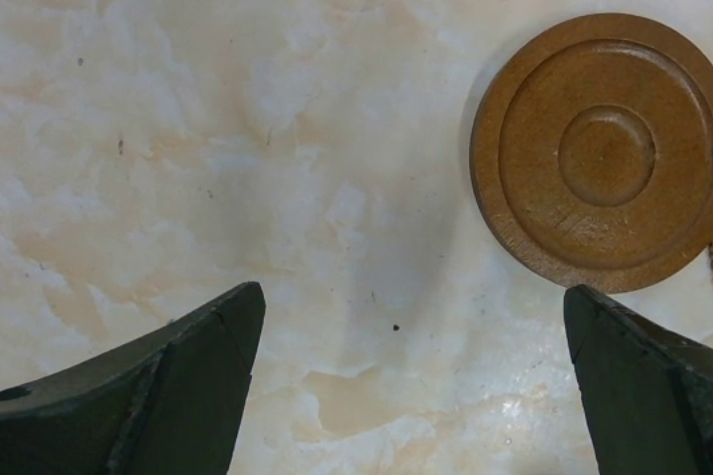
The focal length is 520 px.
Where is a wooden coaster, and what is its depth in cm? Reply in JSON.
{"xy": [604, 151], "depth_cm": 21.0}
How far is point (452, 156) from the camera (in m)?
0.21
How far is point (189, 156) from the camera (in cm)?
20.1
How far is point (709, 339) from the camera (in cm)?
22.4
